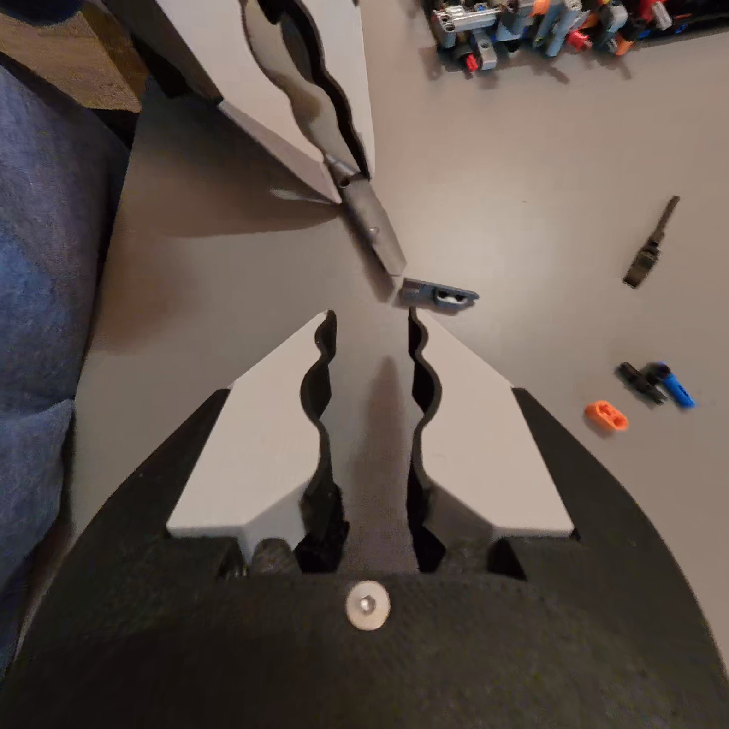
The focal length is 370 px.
Work out how far the spot at pixel x=670, y=450 is from the orange connector located at x=606, y=416.
=> 3.6 cm
Work out how far the spot at pixel x=235, y=548 is from the beige table located at x=553, y=145.
=> 24.1 cm
Work out how far the spot at pixel x=291, y=397 is from the spot at pixel x=582, y=439.
=> 14.3 cm
Work out how far the spot at pixel x=310, y=195 is from the spot at pixel x=271, y=389.
=> 13.9 cm
Given 7 cm, is the spot at pixel x=670, y=450 nearer the camera than that?
=> No
Out of the spot at pixel x=235, y=548 and the beige table located at x=553, y=145, which one is the farther away?
=> The beige table located at x=553, y=145
Camera-wise, the spot at pixel x=271, y=389 or the spot at pixel x=310, y=195, which is closer?
=> The spot at pixel x=271, y=389
